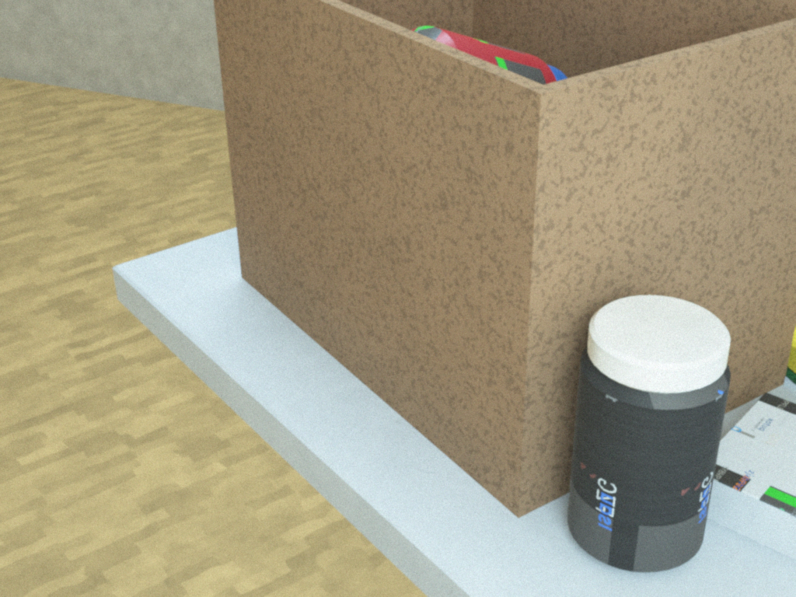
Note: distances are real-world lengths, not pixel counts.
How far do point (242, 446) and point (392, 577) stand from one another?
1.480 feet

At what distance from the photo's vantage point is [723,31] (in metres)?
0.587

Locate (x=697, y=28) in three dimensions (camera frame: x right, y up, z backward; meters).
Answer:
(0.165, 0.149, -0.601)

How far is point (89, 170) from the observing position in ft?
10.522

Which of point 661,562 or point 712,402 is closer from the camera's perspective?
point 712,402

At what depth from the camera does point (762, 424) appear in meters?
0.560

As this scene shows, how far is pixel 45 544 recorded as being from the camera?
72.71 inches

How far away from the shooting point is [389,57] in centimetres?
51.3

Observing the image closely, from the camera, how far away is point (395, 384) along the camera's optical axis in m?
0.609

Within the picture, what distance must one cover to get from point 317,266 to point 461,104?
7.82 inches

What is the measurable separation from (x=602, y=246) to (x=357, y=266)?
0.162 m

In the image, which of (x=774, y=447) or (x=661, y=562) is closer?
(x=661, y=562)

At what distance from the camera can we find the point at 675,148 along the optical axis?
19.28 inches

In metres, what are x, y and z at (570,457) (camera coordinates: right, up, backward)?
(0.086, -0.079, -0.544)

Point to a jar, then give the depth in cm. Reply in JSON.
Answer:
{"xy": [647, 431], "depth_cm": 45.9}

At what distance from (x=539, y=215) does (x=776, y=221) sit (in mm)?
170

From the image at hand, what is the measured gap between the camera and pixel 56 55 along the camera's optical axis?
149.29 inches

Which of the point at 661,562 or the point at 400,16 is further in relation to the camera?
the point at 400,16
